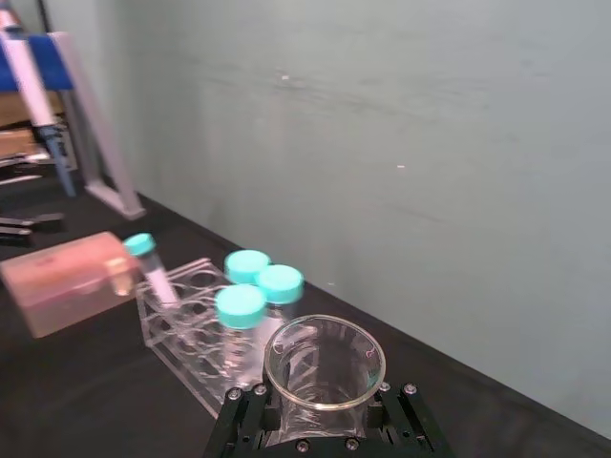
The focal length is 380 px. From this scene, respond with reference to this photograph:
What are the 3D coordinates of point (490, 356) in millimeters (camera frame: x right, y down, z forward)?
(390, 265, 781)

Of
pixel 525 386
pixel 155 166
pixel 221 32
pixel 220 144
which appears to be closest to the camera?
pixel 525 386

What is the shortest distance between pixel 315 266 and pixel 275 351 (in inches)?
34.81

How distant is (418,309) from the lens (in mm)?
856

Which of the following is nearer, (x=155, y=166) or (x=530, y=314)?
(x=530, y=314)

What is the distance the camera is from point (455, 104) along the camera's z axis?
2.111 feet

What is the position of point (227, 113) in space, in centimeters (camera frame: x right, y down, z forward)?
(-21.0, -32.3, 103.3)

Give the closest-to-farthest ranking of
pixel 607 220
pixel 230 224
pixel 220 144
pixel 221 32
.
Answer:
pixel 607 220, pixel 221 32, pixel 220 144, pixel 230 224

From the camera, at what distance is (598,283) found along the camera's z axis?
0.600 meters

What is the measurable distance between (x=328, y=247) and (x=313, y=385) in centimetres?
80.7

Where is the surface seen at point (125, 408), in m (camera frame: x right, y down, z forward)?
(-0.151, 0.151, 0.315)

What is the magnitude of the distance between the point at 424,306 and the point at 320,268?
0.295 metres

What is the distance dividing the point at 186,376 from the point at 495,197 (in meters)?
0.572

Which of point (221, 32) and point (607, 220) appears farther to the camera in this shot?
point (221, 32)

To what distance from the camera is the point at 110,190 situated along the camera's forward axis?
0.682m

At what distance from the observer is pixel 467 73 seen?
61.4 centimetres

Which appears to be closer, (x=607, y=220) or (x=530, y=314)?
(x=607, y=220)

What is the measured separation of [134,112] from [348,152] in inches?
36.68

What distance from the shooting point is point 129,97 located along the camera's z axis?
134.3cm

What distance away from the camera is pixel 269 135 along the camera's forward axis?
0.956m

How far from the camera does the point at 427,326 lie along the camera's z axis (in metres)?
0.858

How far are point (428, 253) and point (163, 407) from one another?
60.7cm

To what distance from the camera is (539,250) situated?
2.094 feet
